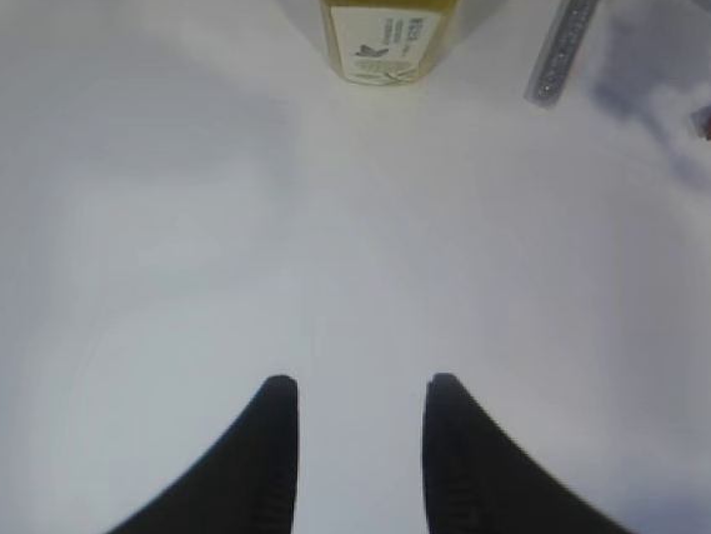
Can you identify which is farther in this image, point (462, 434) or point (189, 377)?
point (189, 377)

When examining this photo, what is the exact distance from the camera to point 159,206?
36.4cm

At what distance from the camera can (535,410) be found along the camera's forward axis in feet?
1.211

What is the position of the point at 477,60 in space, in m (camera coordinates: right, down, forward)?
(0.071, -0.120, 0.357)

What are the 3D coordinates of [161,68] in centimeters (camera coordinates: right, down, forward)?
(-11.3, -11.6, 35.9)

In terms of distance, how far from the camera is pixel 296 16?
14.04 inches

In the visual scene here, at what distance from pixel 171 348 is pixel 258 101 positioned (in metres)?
0.155

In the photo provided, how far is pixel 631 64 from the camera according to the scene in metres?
0.356

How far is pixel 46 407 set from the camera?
0.372 meters

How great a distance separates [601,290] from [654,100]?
0.371ft

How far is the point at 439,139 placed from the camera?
36.0cm

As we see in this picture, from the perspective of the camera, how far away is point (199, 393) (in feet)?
1.217

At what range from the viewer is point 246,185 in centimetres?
36.3

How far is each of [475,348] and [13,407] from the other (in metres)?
0.279

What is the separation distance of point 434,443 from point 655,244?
306 millimetres

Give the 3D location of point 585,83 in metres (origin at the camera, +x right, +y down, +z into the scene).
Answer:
(0.133, -0.106, 0.357)

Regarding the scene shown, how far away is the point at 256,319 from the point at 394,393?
93mm

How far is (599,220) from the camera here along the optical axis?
0.362 metres

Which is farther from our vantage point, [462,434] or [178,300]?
[178,300]

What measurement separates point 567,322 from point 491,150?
11.0 cm
